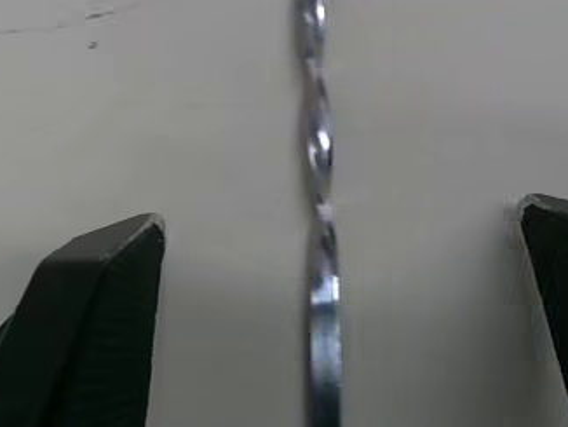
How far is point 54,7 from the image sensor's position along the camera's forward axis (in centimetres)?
11.3

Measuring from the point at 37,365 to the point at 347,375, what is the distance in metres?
0.048

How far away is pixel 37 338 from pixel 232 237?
42 mm

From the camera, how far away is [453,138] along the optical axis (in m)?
0.103

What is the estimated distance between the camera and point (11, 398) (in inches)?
2.39

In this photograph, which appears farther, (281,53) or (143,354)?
(281,53)

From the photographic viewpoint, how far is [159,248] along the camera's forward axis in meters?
0.098

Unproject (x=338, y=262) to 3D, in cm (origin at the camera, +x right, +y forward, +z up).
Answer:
(0.8, 10.1, -0.7)

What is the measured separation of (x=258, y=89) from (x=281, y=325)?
1.42 inches

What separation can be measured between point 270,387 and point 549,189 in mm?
50

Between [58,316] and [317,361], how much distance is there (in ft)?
0.139

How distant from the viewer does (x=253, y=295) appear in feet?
0.331

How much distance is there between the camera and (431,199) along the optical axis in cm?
10.2

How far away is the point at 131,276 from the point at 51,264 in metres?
0.010

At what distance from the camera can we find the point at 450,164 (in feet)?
0.337

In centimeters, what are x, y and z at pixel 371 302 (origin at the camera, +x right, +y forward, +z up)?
(1.3, 10.0, -1.3)

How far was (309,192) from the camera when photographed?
0.103 meters

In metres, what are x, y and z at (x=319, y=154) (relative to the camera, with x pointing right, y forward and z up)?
(0.005, 0.104, 0.009)

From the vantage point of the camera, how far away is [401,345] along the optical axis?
98 mm
